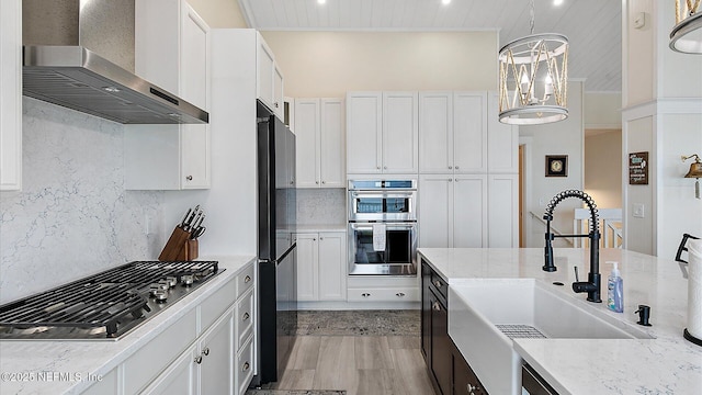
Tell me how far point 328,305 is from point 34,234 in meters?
2.94

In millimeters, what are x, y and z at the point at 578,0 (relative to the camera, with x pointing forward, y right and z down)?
(3854, 2543, -2200)

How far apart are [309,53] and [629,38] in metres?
3.26

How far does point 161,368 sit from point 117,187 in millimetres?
1187

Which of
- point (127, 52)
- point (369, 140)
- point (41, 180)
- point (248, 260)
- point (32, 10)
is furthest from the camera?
point (369, 140)

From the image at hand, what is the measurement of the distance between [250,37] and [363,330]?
107 inches

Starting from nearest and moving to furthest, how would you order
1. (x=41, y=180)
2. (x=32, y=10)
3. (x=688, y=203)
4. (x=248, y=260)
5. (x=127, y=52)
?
(x=32, y=10), (x=41, y=180), (x=127, y=52), (x=248, y=260), (x=688, y=203)

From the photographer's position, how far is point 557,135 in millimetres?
5625

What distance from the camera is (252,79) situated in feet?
7.83

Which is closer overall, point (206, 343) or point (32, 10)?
point (32, 10)

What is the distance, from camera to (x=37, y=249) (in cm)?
144

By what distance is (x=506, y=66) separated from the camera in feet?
7.36

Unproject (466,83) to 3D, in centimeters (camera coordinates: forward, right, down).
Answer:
(440, 148, -145)

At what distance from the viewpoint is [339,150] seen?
13.4ft

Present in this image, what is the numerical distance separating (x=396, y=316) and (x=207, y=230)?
227 cm

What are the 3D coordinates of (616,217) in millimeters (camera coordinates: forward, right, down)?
(4805, 3706, 283)

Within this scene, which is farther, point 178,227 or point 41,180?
point 178,227

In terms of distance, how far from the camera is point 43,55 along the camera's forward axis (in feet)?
3.42

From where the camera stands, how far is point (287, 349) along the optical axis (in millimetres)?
2781

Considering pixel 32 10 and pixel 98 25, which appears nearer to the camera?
pixel 32 10

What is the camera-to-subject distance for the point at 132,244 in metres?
2.07

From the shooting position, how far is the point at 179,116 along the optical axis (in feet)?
5.94

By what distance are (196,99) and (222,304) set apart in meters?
1.25
